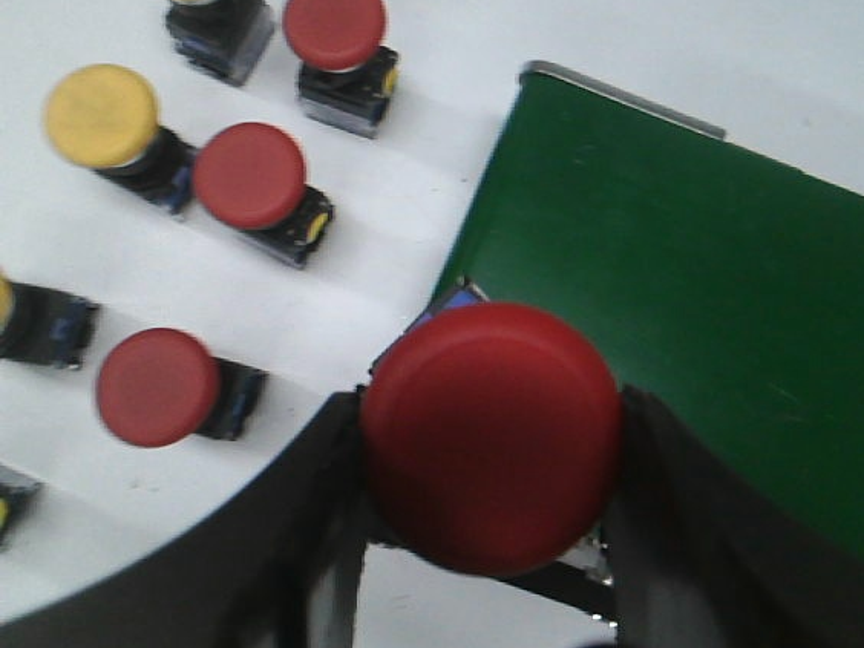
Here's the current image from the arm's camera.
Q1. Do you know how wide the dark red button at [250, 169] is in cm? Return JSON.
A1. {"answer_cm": 3.7}

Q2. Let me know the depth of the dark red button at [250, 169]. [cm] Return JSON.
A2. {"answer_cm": 26.1}

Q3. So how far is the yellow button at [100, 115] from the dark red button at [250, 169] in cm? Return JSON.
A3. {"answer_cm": 5.5}

